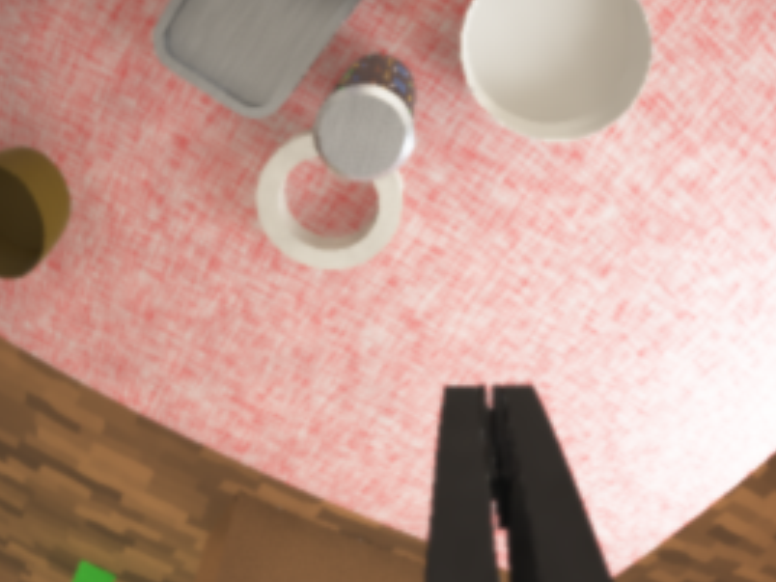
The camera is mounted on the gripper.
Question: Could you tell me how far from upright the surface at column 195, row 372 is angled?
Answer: About 90°.

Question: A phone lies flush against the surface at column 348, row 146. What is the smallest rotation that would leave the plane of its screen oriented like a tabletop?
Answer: About 0°.

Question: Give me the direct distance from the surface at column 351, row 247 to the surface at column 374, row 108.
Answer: About 7 inches.

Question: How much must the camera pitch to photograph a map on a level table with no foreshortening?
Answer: About 30°.

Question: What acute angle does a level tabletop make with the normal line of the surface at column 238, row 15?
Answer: About 90°.

